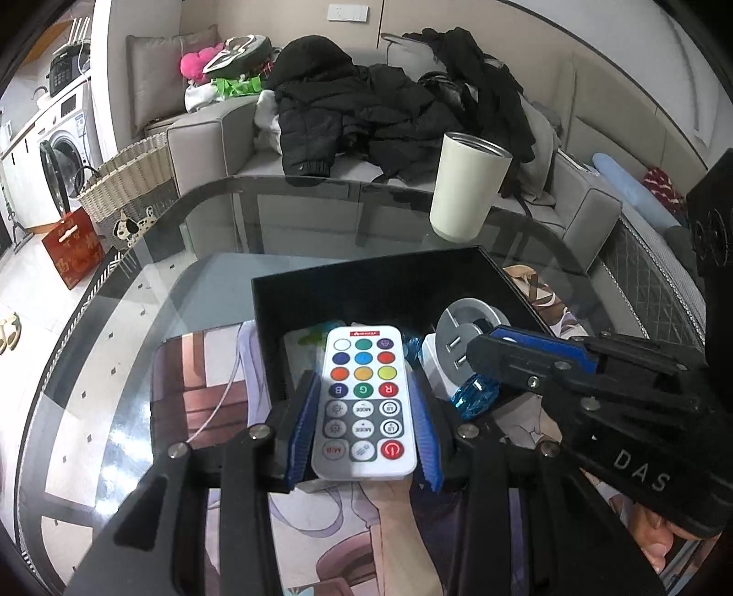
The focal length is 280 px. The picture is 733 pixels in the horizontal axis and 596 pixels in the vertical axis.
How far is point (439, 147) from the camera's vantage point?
2.084 feet

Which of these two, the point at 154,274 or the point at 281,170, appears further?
the point at 281,170

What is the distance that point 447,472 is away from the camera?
0.066 meters

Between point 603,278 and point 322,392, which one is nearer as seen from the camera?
point 322,392

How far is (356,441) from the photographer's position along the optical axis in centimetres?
10.4

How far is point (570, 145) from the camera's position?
0.890 meters

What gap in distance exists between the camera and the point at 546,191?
0.783m

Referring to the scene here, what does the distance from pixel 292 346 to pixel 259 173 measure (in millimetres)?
624

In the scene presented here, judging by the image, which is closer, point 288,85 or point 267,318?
point 267,318

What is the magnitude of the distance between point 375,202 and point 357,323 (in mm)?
257

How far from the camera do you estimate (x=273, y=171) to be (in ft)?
2.107

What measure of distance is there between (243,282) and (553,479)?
28.4cm

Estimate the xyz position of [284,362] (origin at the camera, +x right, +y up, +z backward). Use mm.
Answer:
(-52, -37, -176)

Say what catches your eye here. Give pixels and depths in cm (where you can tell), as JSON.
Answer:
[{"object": "greenish packet", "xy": [305, 339], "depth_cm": 19.3}, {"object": "tall white tumbler", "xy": [467, 188], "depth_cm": 28.3}, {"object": "red box", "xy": [73, 248]}, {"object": "glass table", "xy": [275, 216]}, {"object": "black open box", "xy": [367, 284], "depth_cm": 19.6}, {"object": "white remote control", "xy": [364, 404], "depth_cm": 11.6}]

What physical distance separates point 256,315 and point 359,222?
0.264 m

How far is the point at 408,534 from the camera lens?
13.1 cm

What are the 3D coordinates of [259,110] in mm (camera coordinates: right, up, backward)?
(-320, 592, -664)

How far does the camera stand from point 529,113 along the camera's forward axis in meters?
0.625
